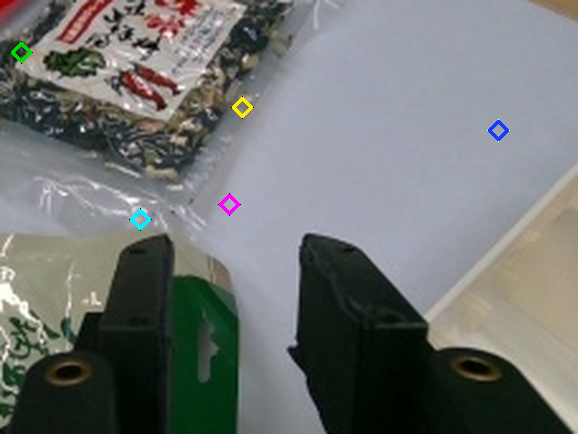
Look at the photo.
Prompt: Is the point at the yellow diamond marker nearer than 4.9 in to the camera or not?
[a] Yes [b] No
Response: b

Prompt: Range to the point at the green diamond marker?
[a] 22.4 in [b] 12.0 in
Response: b

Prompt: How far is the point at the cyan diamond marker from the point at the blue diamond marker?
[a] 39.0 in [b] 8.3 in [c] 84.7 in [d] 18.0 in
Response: b

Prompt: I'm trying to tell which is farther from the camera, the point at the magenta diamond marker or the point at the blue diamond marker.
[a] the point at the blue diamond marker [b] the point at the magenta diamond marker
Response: a

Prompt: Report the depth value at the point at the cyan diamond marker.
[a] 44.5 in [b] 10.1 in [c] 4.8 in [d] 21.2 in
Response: b

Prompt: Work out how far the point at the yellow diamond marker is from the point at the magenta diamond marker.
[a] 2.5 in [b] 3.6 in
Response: a

